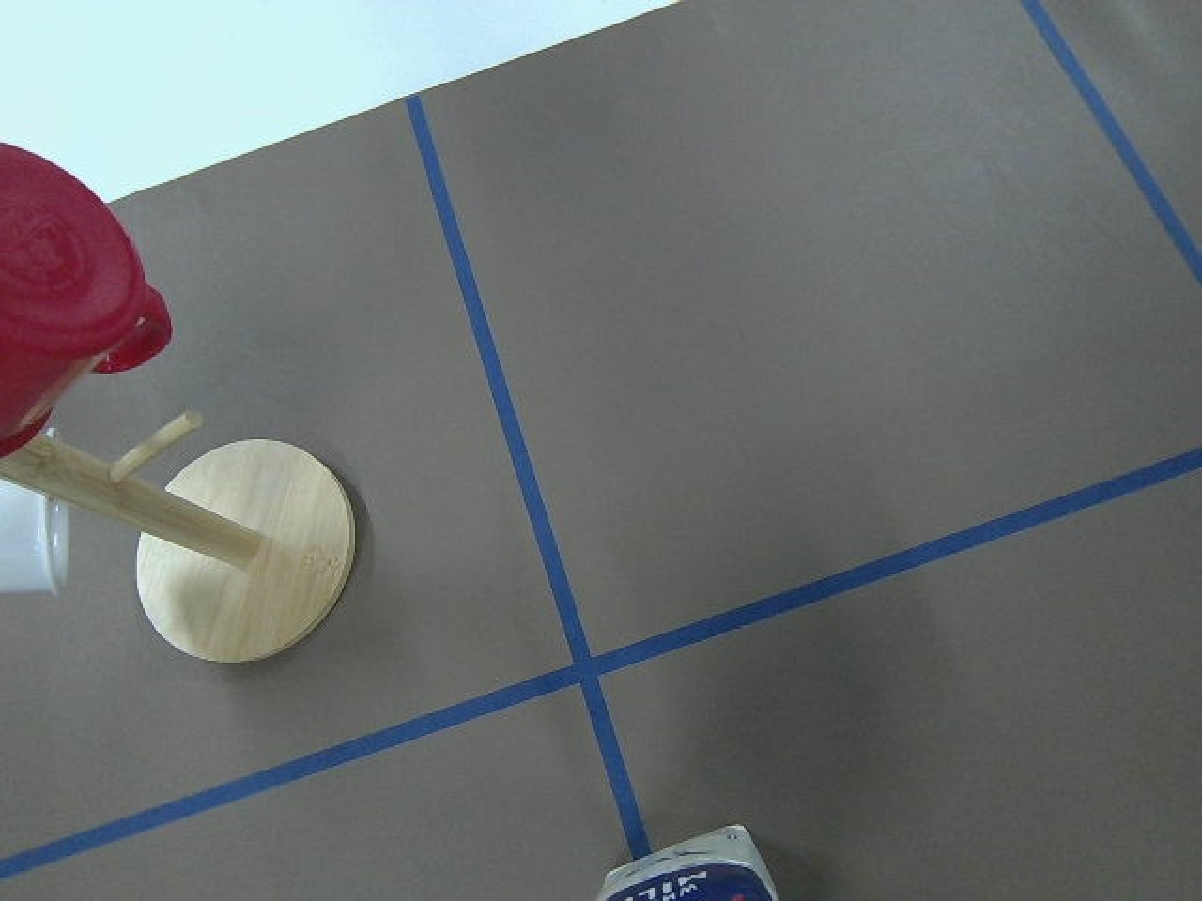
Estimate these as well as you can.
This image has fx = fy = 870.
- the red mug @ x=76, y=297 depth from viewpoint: 0.238 m
